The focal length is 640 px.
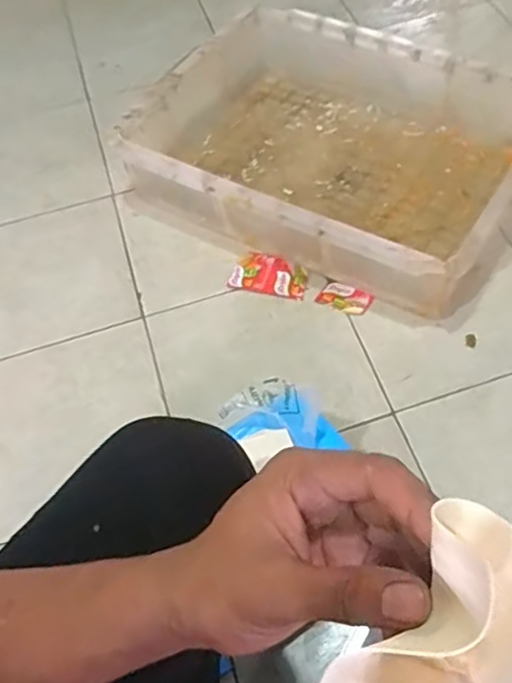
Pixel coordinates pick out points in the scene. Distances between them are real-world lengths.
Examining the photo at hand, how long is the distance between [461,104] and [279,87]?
1.223ft

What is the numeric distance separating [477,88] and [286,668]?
98.0 centimetres

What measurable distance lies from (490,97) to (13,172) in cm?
90.1

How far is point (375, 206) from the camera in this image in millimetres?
1122

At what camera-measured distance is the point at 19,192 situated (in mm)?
1277

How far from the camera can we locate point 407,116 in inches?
48.37

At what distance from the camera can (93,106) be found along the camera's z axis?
1.410m

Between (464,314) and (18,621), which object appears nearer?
(18,621)

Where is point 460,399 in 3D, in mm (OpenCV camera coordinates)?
(290, 82, 876)

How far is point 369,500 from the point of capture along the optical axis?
25.4 cm

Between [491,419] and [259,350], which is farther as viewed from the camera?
[259,350]

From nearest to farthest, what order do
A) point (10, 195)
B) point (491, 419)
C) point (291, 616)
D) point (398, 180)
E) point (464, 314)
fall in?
point (291, 616)
point (491, 419)
point (464, 314)
point (398, 180)
point (10, 195)

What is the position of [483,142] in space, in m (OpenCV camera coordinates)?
(0.417, -0.360, 1.159)

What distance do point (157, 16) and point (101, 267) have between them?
2.562ft

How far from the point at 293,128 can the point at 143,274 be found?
0.432 metres

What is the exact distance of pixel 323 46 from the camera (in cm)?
128.1

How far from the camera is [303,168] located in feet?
3.920

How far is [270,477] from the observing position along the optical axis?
0.265 m

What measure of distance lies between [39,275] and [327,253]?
491 mm

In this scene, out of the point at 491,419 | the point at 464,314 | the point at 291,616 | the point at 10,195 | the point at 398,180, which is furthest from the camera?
the point at 10,195

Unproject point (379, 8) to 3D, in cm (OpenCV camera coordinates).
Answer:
(29.0, -76.7, 152.3)

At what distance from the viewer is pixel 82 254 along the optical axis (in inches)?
45.14

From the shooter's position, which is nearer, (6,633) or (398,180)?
(6,633)
